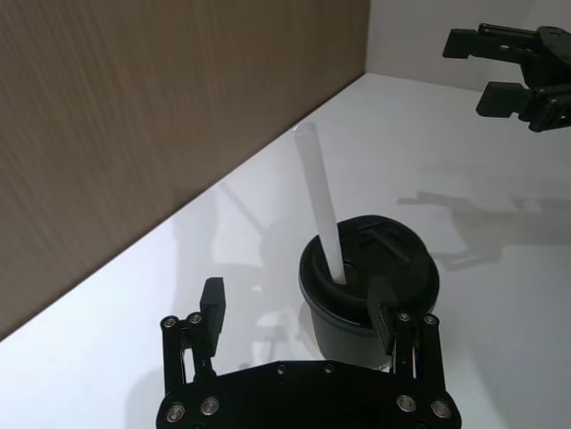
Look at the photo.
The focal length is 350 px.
Operator: How far into the scene is point column 33, row 217, counting from the camera, in metres? Use a full sentence.
Robot: Looking through the camera, point column 33, row 217 is about 0.304 m away.
Operator: Point column 500, row 77 or point column 460, row 183: which one is nearer the camera? Use a full sentence.
Robot: Between point column 460, row 183 and point column 500, row 77, the nearer to the camera turns out to be point column 460, row 183.
Operator: What distance separates point column 144, row 27 from the camera, in metres? Use a full sentence.
Robot: The distance from the camera to point column 144, row 27 is 0.332 m.
Operator: Where along the depth axis is point column 473, row 192, counting from the camera, in metres? Use a full sentence.
Robot: Relative to the camera, point column 473, row 192 sits at a depth of 0.434 m.
Operator: What is the depth value of point column 303, row 209, in metres? Use a full sentence.
Robot: The camera sees point column 303, row 209 at a depth of 0.431 m.
Operator: distance from point column 144, row 27 to point column 33, row 217, in metres? Use a full sentence.
Robot: Measured in 3D, the distance from point column 144, row 27 to point column 33, row 217 is 0.203 m.
Operator: Does the gap between the lens and point column 390, row 150 exceed 0.4 m?
Robot: Yep
Operator: Measure how far point column 473, row 192 and point column 460, row 183 are from each other. Give it in metres. Use a full sentence.
Robot: From point column 473, row 192 to point column 460, row 183 it is 0.021 m.
